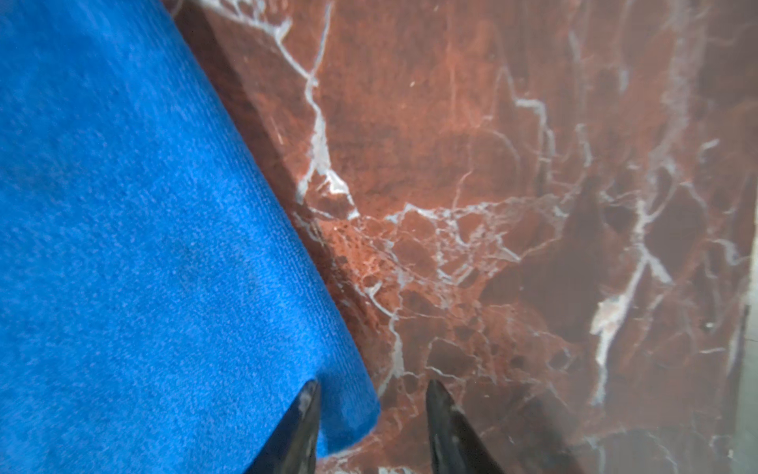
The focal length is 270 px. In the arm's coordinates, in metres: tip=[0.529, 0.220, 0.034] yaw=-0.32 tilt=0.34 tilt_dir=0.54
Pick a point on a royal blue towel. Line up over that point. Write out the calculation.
Royal blue towel: pixel (172, 323)
Going straight down, the gripper lands at: (359, 367)
Offset right in the picture ≈ -0.064 m
Offset up in the picture ≈ 0.023 m
Picture right, in the arm's axes = (cos(yaw), sin(yaw)) = (cos(-0.32), sin(-0.32)) = (0.949, -0.315)
Picture up, in the arm's axes = (-sin(yaw), cos(yaw)) = (0.315, 0.949)
Move = offset right × picture right + offset up × picture up = -0.064 × (0.949, -0.315) + 0.023 × (0.315, 0.949) = (-0.053, 0.042) m
Target = tip + move = (0.529, 0.220) + (-0.053, 0.042) = (0.476, 0.262) m
Distance to move = √((-0.053)² + 0.042²) = 0.068 m
Lined up to begin with (within 0.02 m)? 0.068 ≥ 0.02, so no
